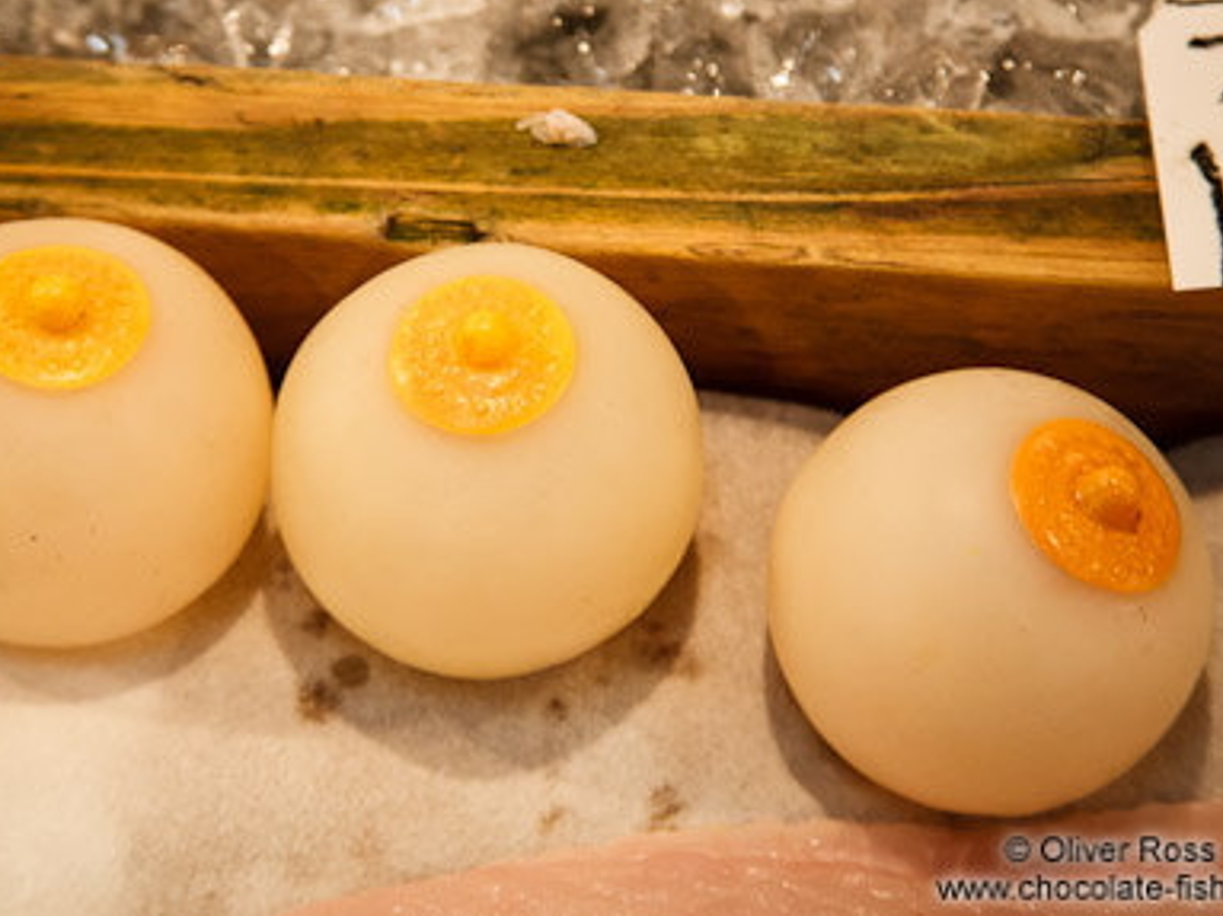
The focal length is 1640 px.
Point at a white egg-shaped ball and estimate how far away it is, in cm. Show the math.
Location: (972, 608)
Edges: (831, 435), (1116, 777)
Apparent span = √((1116 - 831)² + (777 - 435)²) = 445 px
Physical span ≈ 6.6 cm
Depth = focal length × physical span / apparent span = 1640 × 6.6 / 445 = 24.3 cm
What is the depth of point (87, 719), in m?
0.286
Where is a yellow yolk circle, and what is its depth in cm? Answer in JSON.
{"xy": [59, 317], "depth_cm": 25.3}
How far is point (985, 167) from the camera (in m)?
0.288
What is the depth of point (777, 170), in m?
0.290
